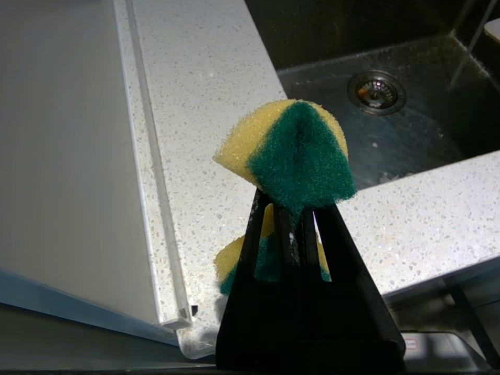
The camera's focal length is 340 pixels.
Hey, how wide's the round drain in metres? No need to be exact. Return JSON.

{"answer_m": 0.12}

